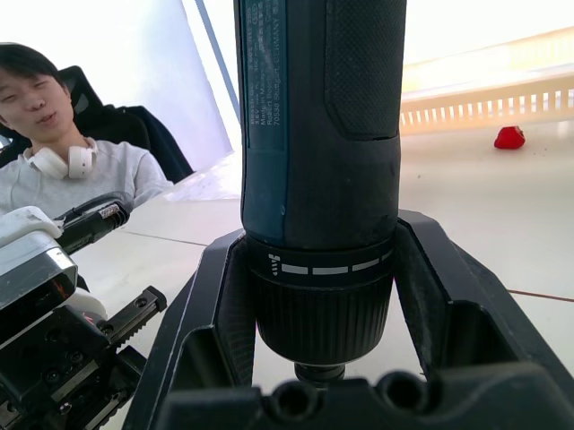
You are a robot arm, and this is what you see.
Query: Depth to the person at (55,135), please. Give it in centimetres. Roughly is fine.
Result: around 85 cm
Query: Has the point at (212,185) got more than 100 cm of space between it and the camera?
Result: no
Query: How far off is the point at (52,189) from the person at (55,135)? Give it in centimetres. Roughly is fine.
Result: around 13 cm
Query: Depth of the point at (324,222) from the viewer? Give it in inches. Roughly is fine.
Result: around 3 in
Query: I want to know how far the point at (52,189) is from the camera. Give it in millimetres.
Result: around 869 mm
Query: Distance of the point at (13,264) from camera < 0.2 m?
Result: yes
